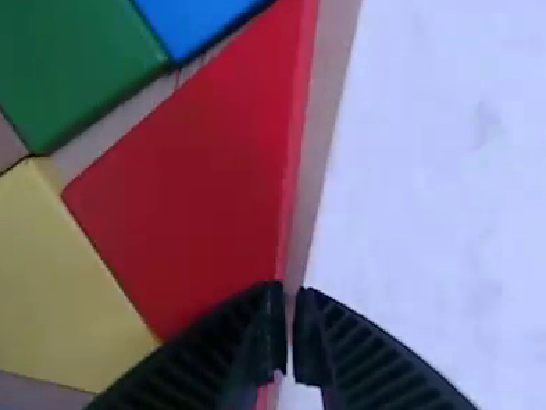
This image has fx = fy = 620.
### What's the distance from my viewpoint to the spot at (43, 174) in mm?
139mm.

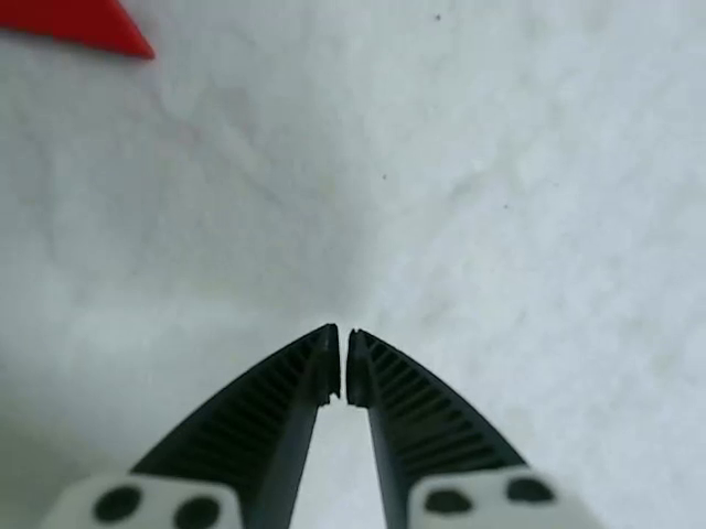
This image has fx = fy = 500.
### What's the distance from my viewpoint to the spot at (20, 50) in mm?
113mm.

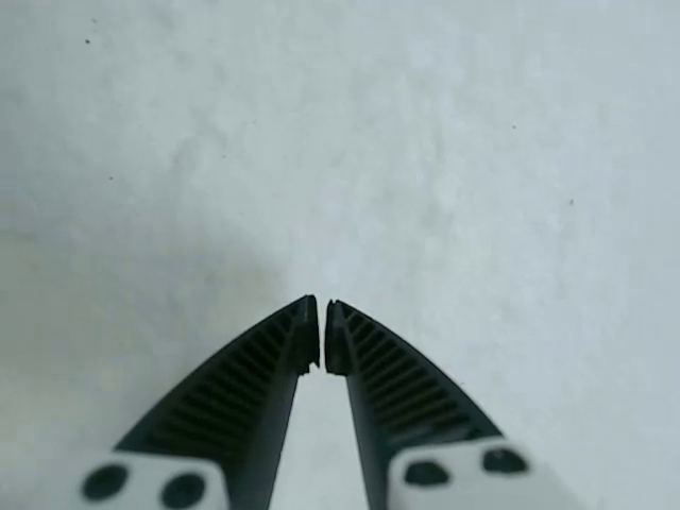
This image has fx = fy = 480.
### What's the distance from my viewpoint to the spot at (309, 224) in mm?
149mm.

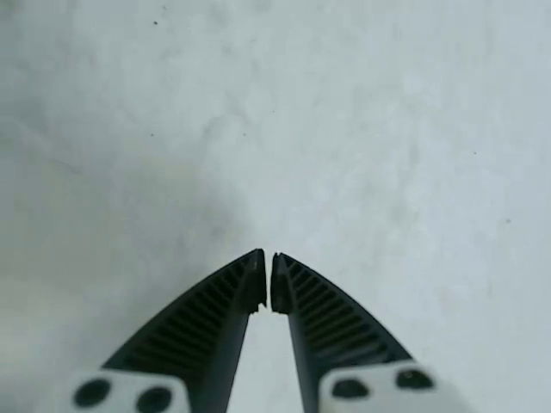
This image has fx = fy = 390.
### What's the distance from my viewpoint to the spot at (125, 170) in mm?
133mm.

